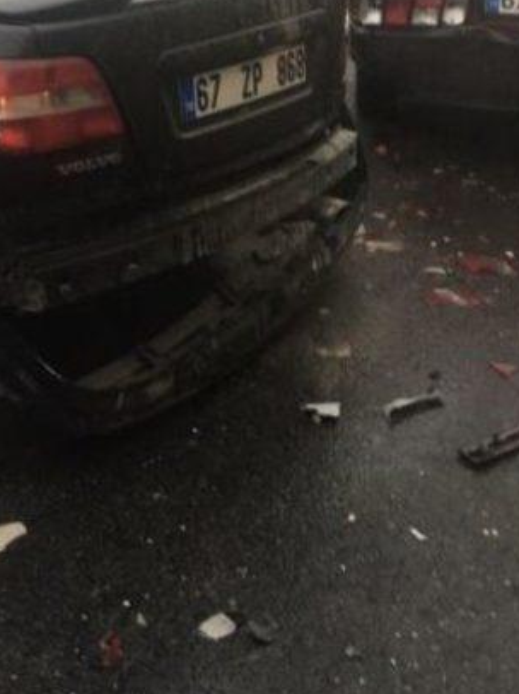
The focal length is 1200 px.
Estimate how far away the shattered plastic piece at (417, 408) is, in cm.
353.1
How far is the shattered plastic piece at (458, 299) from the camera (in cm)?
425.4
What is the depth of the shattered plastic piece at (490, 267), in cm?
454.3
